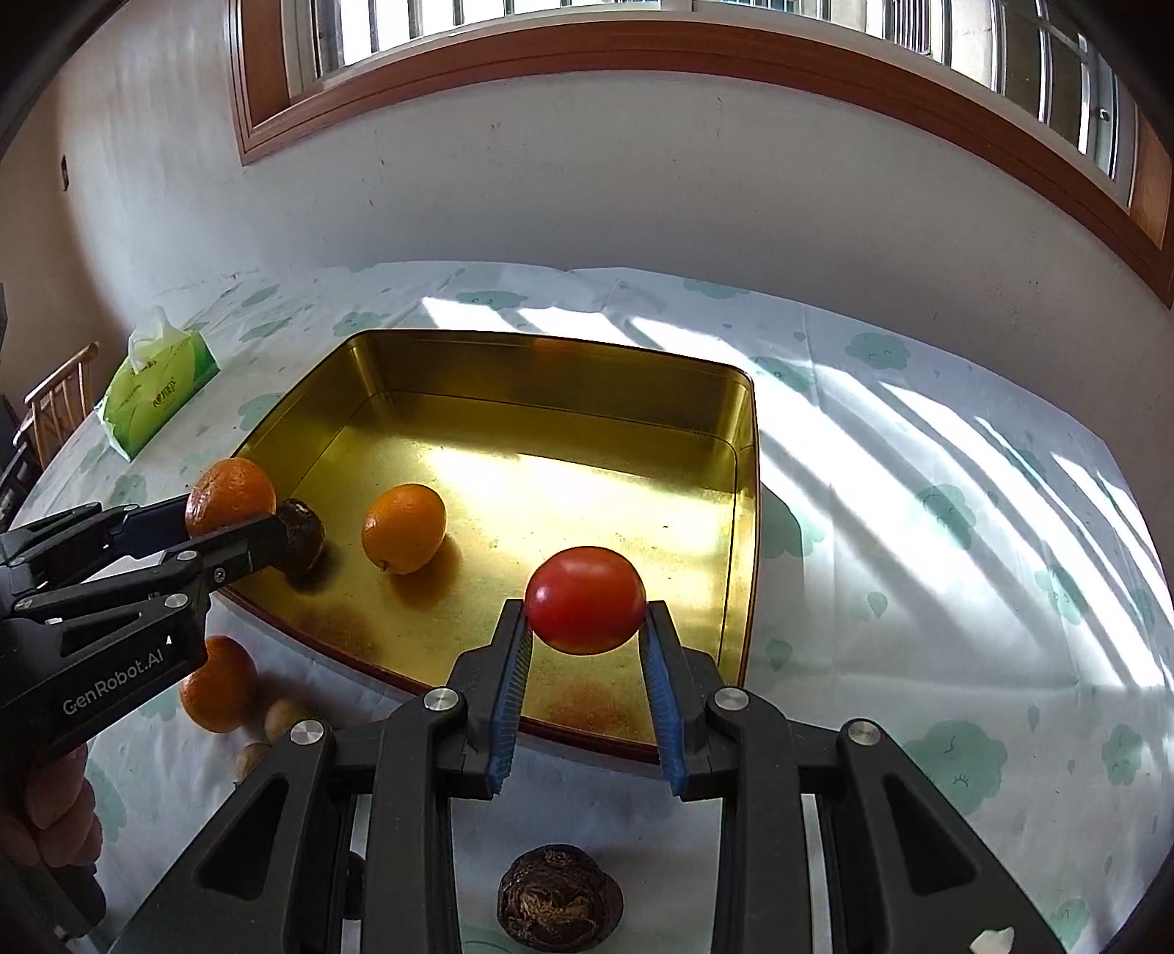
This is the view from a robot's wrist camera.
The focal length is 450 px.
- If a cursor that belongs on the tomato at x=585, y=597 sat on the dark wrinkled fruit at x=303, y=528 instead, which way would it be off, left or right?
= left
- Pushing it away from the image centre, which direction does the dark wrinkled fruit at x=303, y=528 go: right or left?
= left
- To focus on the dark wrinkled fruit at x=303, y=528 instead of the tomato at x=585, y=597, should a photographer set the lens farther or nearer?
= farther
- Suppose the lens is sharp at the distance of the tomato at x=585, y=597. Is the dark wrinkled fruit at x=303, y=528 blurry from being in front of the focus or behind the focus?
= behind the focus
